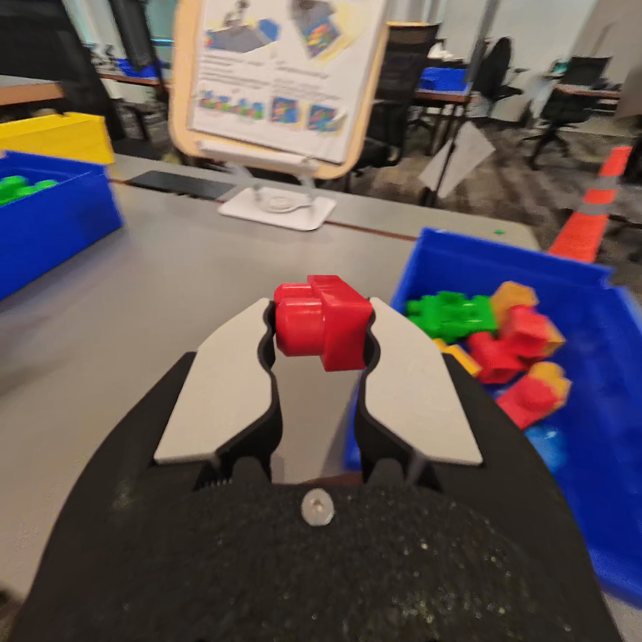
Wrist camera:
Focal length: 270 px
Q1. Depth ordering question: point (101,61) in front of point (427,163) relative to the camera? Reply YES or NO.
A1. YES.

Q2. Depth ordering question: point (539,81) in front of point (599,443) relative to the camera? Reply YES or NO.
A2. NO.

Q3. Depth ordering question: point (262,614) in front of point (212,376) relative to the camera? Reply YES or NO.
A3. YES.

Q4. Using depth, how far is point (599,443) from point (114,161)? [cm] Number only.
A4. 111.0

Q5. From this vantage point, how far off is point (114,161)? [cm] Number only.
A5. 75.1

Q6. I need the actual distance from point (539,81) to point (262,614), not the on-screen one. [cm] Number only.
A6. 701.3

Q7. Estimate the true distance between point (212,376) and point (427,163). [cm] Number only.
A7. 399.0

